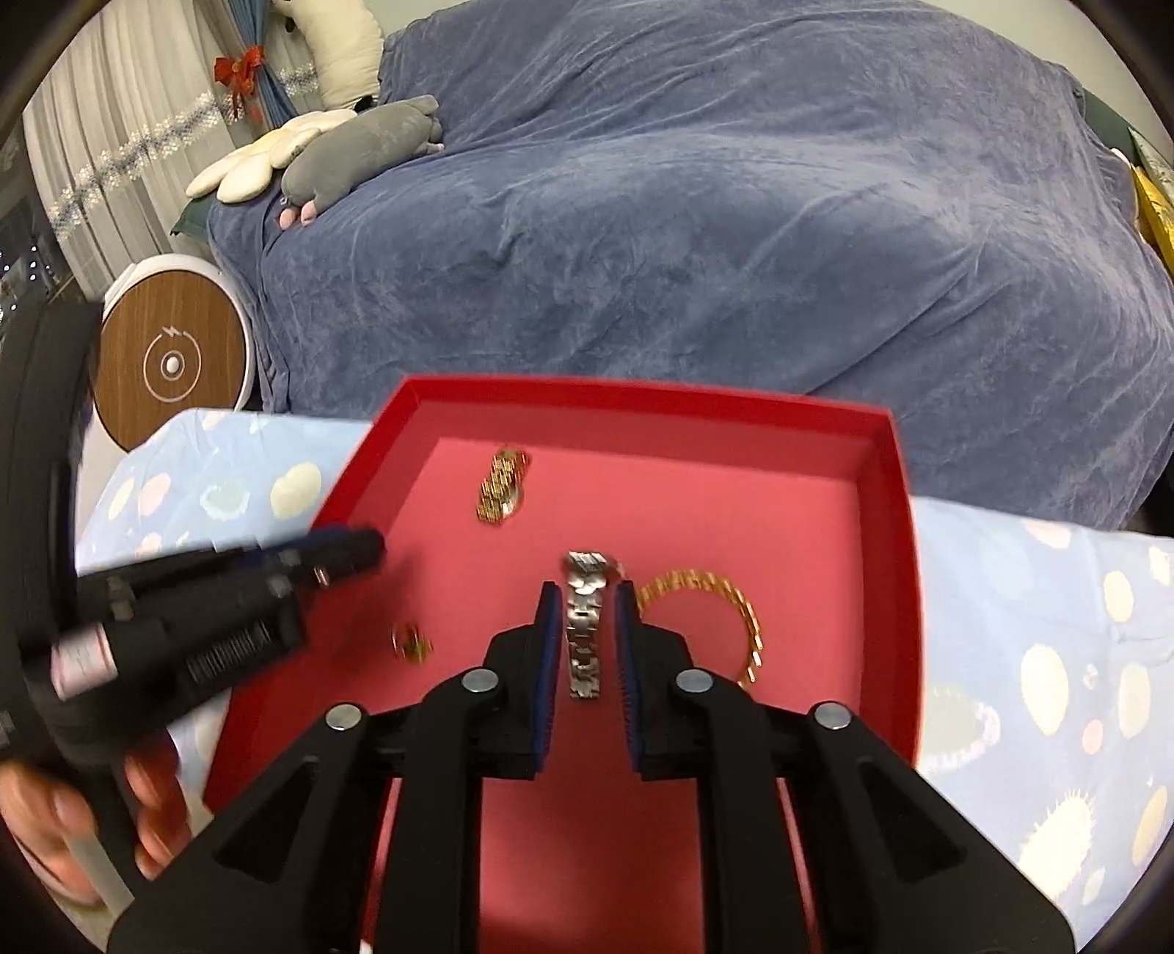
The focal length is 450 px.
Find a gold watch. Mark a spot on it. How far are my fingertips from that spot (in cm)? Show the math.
Where the fingertips would meet: at (591, 601), depth: about 12.9 cm
Gold watch: at (502, 483), depth: about 21.4 cm
Forward = object depth - fingertip depth = 21.4 - 12.9 = 8.5 cm
Right of the fingertips: about -4.2 cm
Down from the fingertips: about -3.3 cm
Distance = sqrt(forward^2 + right^2 + down^2) = sqrt(8.5^2 + (-4.2)^2 + (-3.3)^2) = 10.0 cm
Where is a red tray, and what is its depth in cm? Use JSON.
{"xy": [897, 514], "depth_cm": 13.9}
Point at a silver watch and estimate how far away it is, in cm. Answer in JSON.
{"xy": [587, 624], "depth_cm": 17.0}
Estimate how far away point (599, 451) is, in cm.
22.8
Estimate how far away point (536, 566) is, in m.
0.199
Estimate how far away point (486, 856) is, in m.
0.123
